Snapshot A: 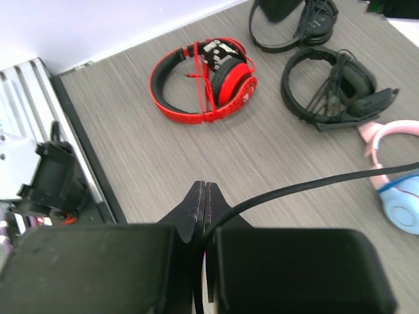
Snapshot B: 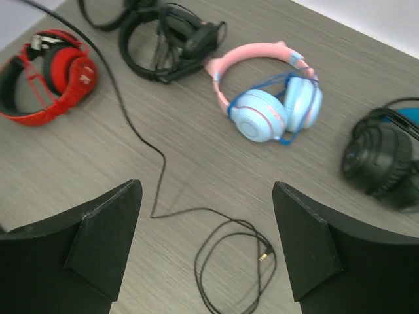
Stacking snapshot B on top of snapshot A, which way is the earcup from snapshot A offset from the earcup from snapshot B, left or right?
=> left
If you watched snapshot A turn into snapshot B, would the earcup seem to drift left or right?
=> right
